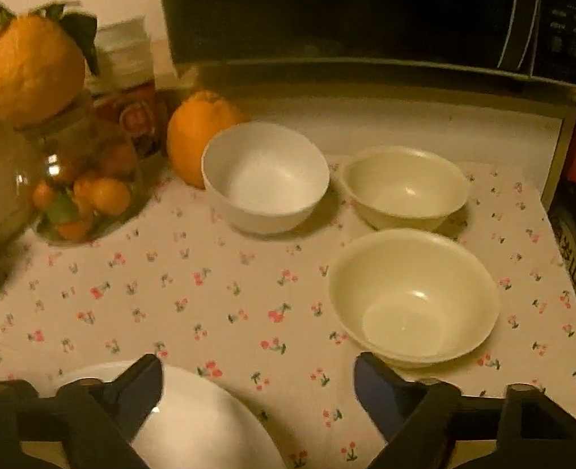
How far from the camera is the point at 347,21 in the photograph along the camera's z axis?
36.1 cm

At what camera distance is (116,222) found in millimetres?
396

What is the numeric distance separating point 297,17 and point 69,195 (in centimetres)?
27.3

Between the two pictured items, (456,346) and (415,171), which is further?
(415,171)

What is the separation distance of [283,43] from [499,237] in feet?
0.90

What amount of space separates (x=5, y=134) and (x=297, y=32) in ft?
1.03

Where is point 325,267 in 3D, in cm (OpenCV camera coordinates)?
(3.0, 2.7, 34.4)

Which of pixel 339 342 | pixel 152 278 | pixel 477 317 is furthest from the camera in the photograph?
pixel 152 278

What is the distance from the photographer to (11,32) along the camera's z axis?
0.867 feet

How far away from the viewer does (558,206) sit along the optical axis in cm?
65.4

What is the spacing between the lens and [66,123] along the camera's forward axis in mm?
335

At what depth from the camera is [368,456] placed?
0.22m

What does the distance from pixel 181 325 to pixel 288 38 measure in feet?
0.92

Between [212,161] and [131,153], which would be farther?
[131,153]

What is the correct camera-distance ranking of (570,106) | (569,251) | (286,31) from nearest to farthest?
(286,31)
(570,106)
(569,251)

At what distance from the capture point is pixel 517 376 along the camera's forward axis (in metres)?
0.25

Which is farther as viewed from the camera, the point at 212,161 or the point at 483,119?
the point at 483,119

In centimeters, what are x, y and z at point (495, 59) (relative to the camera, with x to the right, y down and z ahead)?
(20.5, -17.2, 35.5)

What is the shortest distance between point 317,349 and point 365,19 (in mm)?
293

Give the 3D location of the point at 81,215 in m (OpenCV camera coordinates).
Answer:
(-0.194, -0.020, 0.366)

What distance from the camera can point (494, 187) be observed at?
1.380 ft

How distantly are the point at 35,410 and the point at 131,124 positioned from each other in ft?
1.38

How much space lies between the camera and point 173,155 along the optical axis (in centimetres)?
42.2
